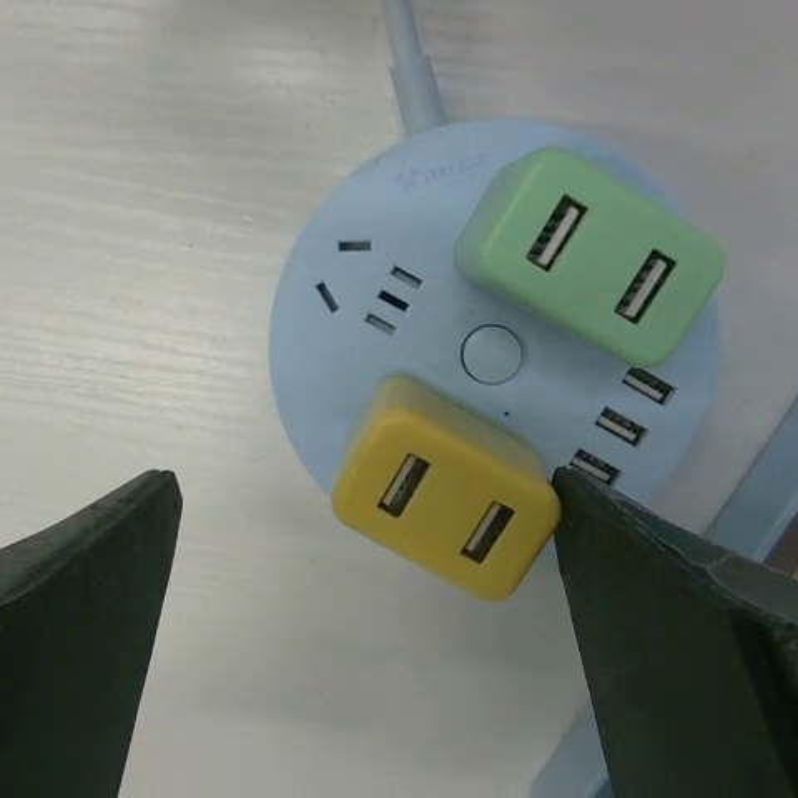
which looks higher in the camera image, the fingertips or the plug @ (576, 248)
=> The plug @ (576, 248) is higher in the camera image.
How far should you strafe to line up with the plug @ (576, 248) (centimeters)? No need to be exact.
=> Estimate: 4 cm right.
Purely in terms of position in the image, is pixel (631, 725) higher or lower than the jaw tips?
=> Pixel (631, 725) is lower in the image.
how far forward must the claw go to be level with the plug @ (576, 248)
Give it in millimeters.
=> Close to 15 mm.
